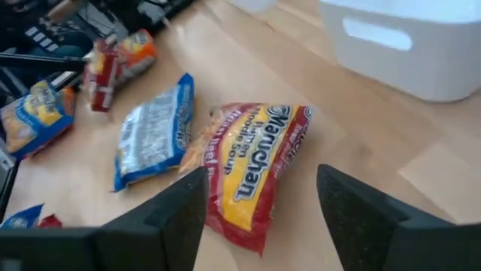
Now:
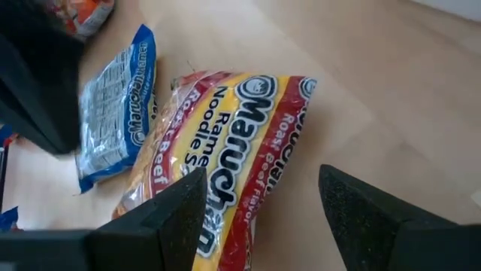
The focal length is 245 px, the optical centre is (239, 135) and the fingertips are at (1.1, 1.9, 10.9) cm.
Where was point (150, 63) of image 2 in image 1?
[191, 97]
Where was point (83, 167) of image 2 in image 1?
[128, 166]
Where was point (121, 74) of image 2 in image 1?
[169, 102]
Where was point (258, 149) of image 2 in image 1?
[281, 141]
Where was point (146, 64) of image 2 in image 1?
[189, 97]
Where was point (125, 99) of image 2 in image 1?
[173, 118]
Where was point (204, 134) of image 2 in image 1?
[245, 133]
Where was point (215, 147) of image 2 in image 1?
[253, 139]
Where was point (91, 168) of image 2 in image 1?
[136, 166]
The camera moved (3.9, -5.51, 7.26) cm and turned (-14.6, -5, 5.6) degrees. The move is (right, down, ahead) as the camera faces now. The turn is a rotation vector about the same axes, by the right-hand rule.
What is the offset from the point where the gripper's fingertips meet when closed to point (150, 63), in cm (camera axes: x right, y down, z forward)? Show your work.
Match in image 1: (191, 97)
Lens distortion: small
With the camera's turn undone = (191, 97) rotated by (14.6, 5, -5.6) degrees = (203, 34)
Disparity in x = 203 − 150 = 53 px
Pixels from centre = 203 − 239 = -36 px
Depth = (focal length × move right − pixels from centre × move ahead) ÷ disparity = (245 × 3.9 − (-36) × 7.26) ÷ 53 = (955.5 − (-261.36)) ÷ 53 = 1216.86 ÷ 53 = 23.0 cm
Right of the camera = (x − centre x) × depth ÷ focal length = (150 − 239) × 23.0 ÷ 245 = -8.4 cm
Down from the camera = (y − centre y) × depth ÷ focal length = (63 − 135) × 23.0 ÷ 245 = -6.8 cm
Offset = (right, down, depth) − fingertips = (-8.4, -6.8, 23.0) − (1.1, 1.9, 10.9) = (-9.5, -8.7, 12.1) cm
Between the fingers? no
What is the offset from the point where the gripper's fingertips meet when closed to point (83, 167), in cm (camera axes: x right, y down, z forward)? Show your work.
Match in image 1: (128, 166)
Lens distortion: small
With the camera's turn undone = (128, 166) rotated by (14.6, 5, -5.6) degrees = (154, 113)
Disparity in x = 154 − 83 = 71 px
Pixels from centre = 154 − 239 = -85 px
Depth = (focal length × move right − pixels from centre × move ahead) ÷ disparity = (245 × 3.9 − (-85) × 7.26) ÷ 71 = (955.5 − (-617.1)) ÷ 71 = 1572.6 ÷ 71 = 22.1 cm
Right of the camera = (x − centre x) × depth ÷ focal length = (83 − 239) × 22.1 ÷ 245 = -14.1 cm
Down from the camera = (y − centre y) × depth ÷ focal length = (167 − 135) × 22.1 ÷ 245 = 2.9 cm
Offset = (right, down, depth) − fingertips = (-14.1, 2.9, 22.1) − (1.1, 1.9, 10.9) = (-15.2, 1.0, 11.2) cm
Between the fingers? no
